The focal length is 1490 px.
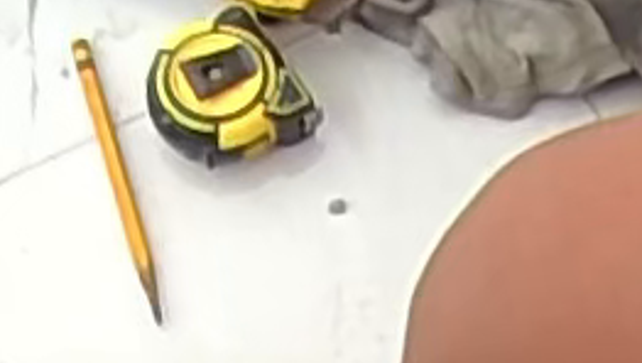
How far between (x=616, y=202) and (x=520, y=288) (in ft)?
0.109

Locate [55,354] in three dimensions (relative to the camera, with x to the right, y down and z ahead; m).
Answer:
(-0.124, 0.080, 0.693)

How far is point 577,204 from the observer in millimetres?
369

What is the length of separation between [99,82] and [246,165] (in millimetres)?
86

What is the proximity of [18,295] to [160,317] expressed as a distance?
0.231 ft

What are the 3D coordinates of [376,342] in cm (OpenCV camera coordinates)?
(2.6, 7.5, 70.2)

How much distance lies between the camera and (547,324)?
351mm

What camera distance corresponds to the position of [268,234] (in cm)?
71.9

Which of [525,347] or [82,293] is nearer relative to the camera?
[525,347]

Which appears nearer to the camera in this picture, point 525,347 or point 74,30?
point 525,347

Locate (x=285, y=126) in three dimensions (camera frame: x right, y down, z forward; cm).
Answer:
(-1.7, -2.6, 71.2)

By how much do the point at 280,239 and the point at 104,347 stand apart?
98mm

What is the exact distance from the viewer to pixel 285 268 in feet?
2.339

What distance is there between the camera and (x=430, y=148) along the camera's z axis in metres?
0.730

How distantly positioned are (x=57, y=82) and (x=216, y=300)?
0.461 feet

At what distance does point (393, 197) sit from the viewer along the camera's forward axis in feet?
2.379

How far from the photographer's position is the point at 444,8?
71.7 centimetres

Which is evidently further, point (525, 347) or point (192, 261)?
point (192, 261)

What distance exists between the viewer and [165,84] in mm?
705

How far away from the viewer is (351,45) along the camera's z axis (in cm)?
73.9

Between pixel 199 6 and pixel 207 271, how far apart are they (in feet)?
0.445
